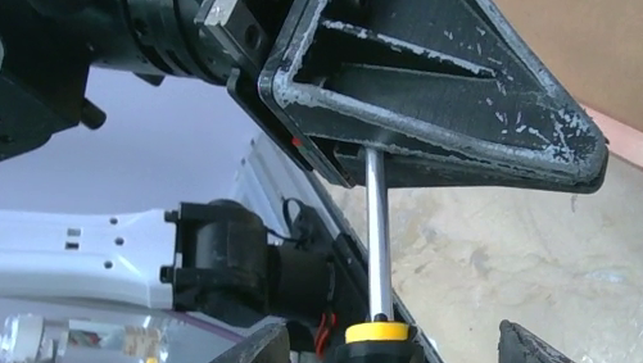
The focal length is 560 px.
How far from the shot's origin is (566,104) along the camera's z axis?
13.0cm

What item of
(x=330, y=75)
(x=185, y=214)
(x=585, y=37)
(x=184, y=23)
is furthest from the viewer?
(x=185, y=214)

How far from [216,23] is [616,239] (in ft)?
0.792

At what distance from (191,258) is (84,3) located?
241mm

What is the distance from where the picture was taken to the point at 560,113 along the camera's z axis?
0.129m

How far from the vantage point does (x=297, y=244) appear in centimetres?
56.3

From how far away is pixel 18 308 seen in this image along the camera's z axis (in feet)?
2.582

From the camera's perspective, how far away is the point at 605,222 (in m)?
0.292

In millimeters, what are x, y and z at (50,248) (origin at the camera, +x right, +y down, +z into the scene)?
(-182, 46, 401)

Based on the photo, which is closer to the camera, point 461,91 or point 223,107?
point 461,91

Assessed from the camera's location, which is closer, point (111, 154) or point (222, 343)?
point (222, 343)

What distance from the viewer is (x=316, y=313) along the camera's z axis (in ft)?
1.583

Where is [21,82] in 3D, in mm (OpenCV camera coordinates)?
(-107, -35, 221)

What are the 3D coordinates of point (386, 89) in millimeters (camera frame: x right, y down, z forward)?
(18, -24, 151)

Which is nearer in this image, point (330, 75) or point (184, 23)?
point (330, 75)

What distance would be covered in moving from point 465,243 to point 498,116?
0.846ft

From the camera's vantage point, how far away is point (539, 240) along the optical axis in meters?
0.326

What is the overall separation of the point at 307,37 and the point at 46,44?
129 mm

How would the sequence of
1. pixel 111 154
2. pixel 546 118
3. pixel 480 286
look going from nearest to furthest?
1. pixel 546 118
2. pixel 480 286
3. pixel 111 154

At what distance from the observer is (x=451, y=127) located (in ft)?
0.452

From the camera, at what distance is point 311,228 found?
554 millimetres

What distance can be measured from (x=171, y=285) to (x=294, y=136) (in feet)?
0.899

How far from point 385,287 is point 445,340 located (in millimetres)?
268
